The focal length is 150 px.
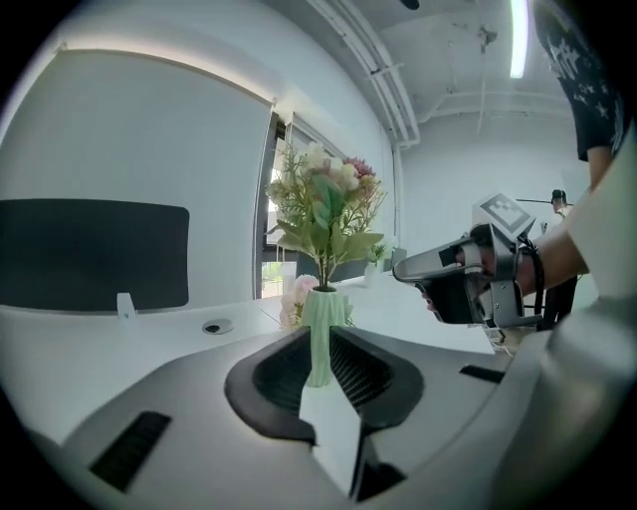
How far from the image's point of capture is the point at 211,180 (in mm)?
448

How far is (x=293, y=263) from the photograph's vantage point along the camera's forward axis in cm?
91.1

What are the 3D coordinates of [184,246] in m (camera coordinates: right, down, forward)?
(-0.315, -0.020, 0.287)

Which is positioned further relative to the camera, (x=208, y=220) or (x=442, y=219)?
(x=442, y=219)

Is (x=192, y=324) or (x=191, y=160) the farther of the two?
(x=191, y=160)

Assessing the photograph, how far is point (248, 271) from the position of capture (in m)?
0.587

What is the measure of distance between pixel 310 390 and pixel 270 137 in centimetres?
104.2

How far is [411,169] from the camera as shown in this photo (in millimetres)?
2015

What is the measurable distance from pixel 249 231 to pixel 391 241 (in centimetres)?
60.4

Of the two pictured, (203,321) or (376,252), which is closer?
(203,321)

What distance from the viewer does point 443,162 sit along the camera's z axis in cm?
169.0

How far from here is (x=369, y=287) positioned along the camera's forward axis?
70.0 centimetres

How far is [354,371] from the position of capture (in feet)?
0.252

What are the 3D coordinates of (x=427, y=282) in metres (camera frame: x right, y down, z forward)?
(0.145, 0.036, 0.172)

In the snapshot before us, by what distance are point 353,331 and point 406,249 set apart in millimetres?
2432

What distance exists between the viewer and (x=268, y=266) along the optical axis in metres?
0.781

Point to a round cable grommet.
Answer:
(217, 325)

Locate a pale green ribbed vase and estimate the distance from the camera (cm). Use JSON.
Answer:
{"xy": [318, 311], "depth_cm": 14.8}

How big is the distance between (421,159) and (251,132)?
257.3 centimetres

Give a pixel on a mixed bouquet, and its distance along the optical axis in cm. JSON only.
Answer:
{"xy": [324, 214], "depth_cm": 14.5}
